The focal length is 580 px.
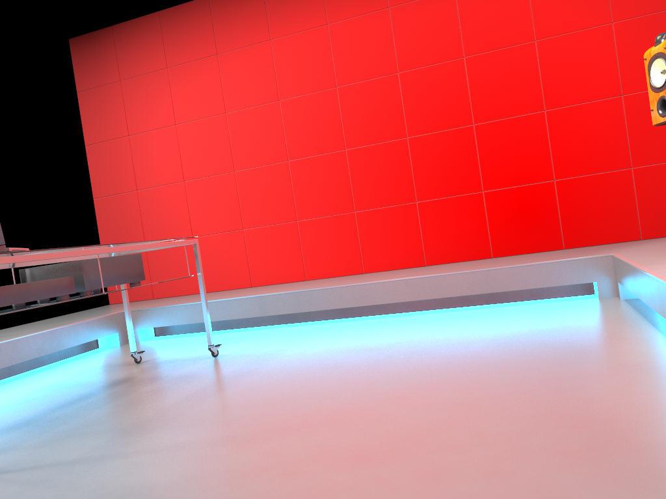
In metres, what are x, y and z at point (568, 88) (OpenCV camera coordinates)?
(1.65, -1.13, 4.05)

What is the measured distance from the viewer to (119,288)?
8.94 ft

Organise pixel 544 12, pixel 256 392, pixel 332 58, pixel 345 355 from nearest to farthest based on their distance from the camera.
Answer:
pixel 256 392 < pixel 345 355 < pixel 544 12 < pixel 332 58

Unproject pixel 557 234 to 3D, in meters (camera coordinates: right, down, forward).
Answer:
(1.61, -0.11, 4.13)

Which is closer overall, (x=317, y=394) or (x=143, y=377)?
(x=317, y=394)

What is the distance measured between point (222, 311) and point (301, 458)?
2.67 meters

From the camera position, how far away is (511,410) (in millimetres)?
1681

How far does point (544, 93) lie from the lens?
13.4 feet

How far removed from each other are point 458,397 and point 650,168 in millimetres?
2882

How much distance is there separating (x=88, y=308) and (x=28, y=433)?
10.2 ft

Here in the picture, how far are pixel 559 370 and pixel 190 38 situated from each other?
4.21 meters

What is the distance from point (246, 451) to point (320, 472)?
12.4 inches

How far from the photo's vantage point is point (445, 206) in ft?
14.3

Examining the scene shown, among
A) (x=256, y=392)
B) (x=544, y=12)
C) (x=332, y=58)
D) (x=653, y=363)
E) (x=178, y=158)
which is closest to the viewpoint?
(x=653, y=363)

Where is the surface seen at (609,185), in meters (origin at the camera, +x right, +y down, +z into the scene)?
(1.92, -0.44, 4.01)

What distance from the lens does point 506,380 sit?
78.5 inches

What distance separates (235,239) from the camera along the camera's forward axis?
4.95m

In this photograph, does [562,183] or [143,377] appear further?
[562,183]

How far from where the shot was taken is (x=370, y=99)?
14.7 feet

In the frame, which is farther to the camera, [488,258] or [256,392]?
[488,258]

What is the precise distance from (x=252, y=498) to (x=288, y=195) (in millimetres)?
3576

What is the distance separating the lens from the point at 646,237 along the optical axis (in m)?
3.95

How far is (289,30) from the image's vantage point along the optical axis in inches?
184
